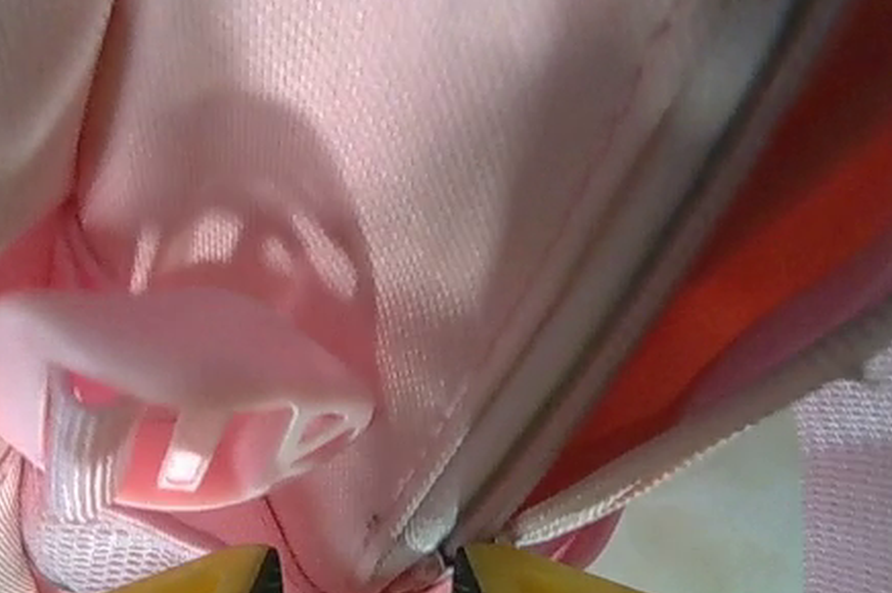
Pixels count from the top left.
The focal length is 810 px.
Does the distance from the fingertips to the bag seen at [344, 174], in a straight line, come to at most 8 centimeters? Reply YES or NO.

YES

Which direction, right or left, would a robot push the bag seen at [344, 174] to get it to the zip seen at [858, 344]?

right

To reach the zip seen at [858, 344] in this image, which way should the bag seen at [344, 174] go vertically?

down

